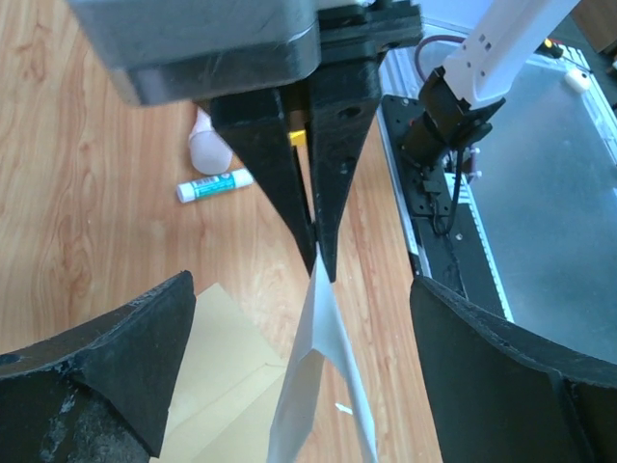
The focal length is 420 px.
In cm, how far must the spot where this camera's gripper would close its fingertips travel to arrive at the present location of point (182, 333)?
4.3

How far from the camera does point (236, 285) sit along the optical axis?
0.426 m

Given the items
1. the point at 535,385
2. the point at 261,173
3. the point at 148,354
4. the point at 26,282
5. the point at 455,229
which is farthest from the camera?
the point at 455,229

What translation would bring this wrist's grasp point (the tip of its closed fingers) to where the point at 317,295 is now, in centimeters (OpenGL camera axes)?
(0.6, -0.8, -2.3)

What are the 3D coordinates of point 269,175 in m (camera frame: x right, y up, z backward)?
(-0.015, 0.022, -0.160)

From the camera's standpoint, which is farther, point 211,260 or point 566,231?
point 566,231

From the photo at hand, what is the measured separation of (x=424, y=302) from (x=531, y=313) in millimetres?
499

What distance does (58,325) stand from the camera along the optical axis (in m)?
0.354

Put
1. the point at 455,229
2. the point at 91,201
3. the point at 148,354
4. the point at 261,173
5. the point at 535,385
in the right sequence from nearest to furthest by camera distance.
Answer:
the point at 535,385 → the point at 148,354 → the point at 261,173 → the point at 91,201 → the point at 455,229

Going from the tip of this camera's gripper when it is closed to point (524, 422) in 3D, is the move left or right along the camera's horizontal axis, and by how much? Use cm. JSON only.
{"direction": "right", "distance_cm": 4.0}

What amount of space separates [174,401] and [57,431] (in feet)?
1.071

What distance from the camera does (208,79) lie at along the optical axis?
0.081 metres

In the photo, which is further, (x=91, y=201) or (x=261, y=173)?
(x=91, y=201)

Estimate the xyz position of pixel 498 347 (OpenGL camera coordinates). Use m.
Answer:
(0.038, -0.023, -0.084)

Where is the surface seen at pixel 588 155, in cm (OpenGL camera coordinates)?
(51.2, 13.9, -76.0)

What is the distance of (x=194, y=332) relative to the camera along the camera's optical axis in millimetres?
390

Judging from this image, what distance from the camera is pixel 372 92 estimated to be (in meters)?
0.129

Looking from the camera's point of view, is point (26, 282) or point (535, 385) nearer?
point (535, 385)

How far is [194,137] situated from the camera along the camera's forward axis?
17.31 inches

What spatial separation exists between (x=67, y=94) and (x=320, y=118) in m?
0.427

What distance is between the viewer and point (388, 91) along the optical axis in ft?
2.101

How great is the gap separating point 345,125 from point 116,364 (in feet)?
0.325

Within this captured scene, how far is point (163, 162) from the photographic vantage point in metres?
0.455

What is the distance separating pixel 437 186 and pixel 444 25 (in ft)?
1.264

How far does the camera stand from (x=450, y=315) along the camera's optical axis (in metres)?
0.108

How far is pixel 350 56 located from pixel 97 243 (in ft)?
1.148

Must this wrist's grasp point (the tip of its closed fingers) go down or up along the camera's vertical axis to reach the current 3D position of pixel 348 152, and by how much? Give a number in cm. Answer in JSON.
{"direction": "up", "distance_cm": 4.8}
